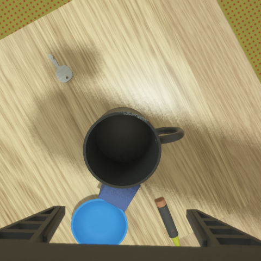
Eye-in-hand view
Operator: how far is it the mug at 125,147 to the marker at 167,220
A: 192 mm B: 88 mm C: 130 mm
Robot: C
Operator: Find the depth of the surface at 239,60.
A: 369 mm B: 787 mm C: 173 mm D: 1678 mm
Robot: A
Operator: What's the range from the camera to the key at 62,70?
A: 183 mm B: 360 mm C: 47 mm D: 93 mm
Robot: B
Operator: Tell me the distance from the camera to the mug at 125,147.
A: 378 mm B: 218 mm C: 126 mm
Robot: A
Operator: Next, the distance between the bowl at 99,223 and the cube at 118,195.
A: 133 mm B: 80 mm
Robot: B
